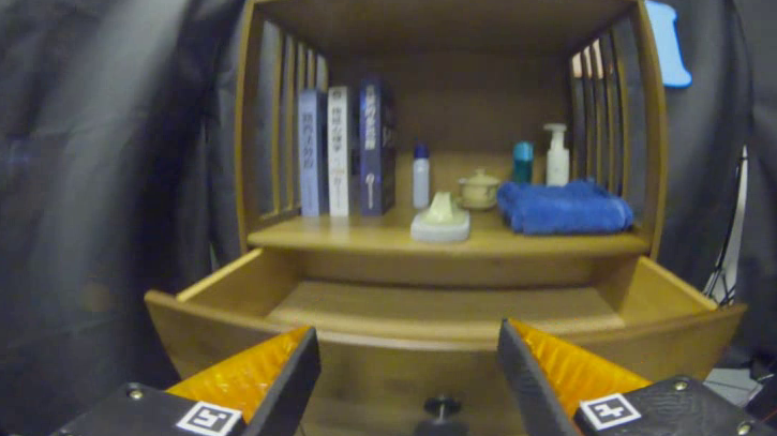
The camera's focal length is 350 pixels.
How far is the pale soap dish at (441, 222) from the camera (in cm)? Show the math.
Physical size ≈ 7.1 cm
Edge pixels: (414, 216), (469, 216)
Apparent size = 469 − 414 = 55 px
Distance = focal length × physical size ÷ apparent size = 350 × 7.1 ÷ 55 = 45.2 cm
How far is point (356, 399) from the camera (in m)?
0.209
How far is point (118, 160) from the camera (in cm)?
46.9
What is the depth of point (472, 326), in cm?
41.7
